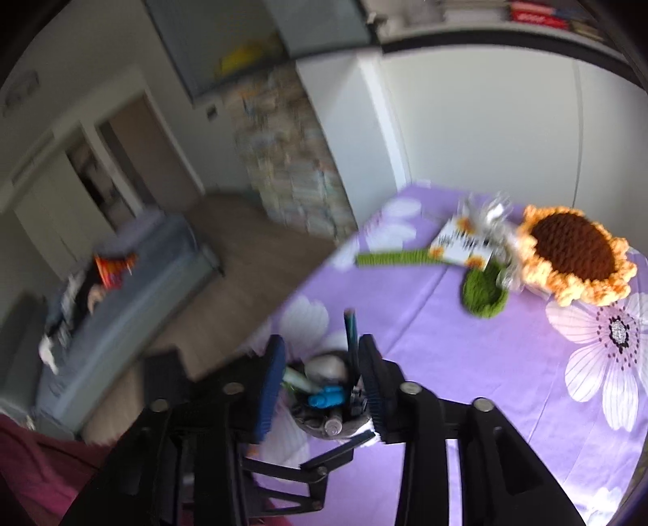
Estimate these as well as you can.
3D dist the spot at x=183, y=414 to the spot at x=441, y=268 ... 34.3 cm
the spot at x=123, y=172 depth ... 246.9 cm
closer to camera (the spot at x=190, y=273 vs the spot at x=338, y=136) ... the spot at x=338, y=136
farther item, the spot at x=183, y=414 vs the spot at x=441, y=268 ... the spot at x=441, y=268
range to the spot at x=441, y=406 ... 6.5 cm
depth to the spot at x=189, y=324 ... 128.3 cm
